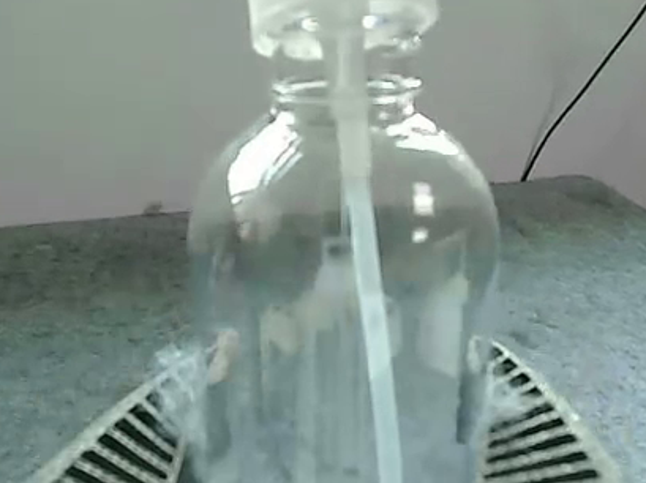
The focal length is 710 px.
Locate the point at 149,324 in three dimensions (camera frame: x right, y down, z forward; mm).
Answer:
(-100, 48, 403)

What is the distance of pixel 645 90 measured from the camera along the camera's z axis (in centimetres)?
73.7

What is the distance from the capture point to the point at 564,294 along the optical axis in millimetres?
536

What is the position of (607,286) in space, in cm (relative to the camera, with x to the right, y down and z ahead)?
(21.4, 3.4, 56.1)

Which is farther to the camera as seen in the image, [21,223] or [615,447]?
[21,223]

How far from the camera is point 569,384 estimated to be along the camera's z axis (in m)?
0.425

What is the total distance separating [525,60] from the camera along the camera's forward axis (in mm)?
635

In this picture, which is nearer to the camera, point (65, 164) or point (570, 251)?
point (65, 164)

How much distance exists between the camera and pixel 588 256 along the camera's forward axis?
611 millimetres

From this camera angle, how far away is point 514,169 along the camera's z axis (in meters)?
0.693

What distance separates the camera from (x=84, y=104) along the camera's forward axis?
45.3 centimetres

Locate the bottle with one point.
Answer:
(346, 288)

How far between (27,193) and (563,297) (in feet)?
1.248

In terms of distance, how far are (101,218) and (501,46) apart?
357 mm

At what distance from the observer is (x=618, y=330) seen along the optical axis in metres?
0.499

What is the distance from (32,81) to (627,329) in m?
0.422

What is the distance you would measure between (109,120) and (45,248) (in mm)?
95

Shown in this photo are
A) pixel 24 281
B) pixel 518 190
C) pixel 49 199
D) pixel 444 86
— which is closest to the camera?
pixel 24 281
